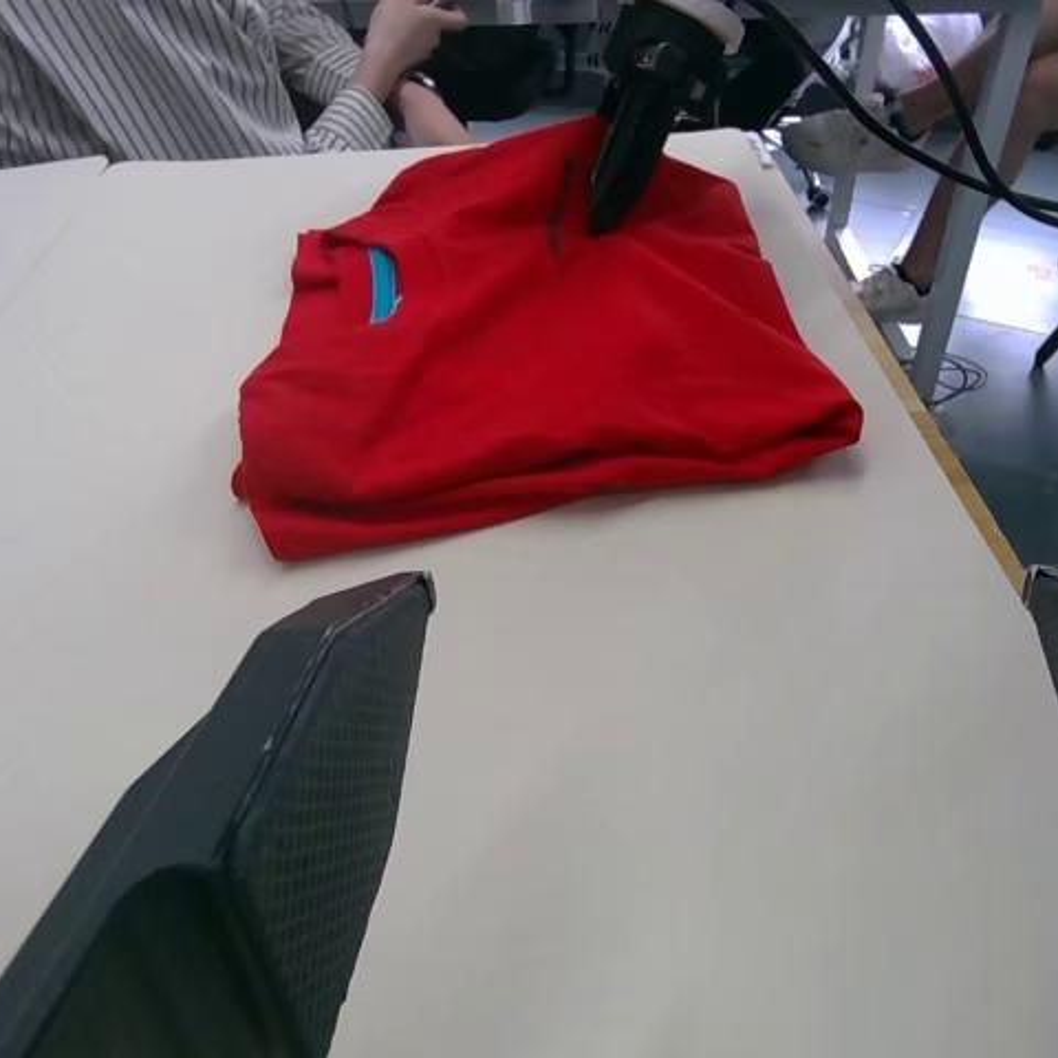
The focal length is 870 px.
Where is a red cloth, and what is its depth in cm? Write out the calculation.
Pixel: (554, 364)
Edge pixels: (252, 373), (775, 280)
Size in pixels = √((775 - 252)² + (373 - 280)²) = 531 px
Actual size ≈ 21.6 cm
Distance from the camera = focal length · actual size / size in pixels = 870 · 21.6 / 531 = 35.4 cm
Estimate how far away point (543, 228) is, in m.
0.400
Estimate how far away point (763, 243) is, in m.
0.427
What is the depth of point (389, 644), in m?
0.084
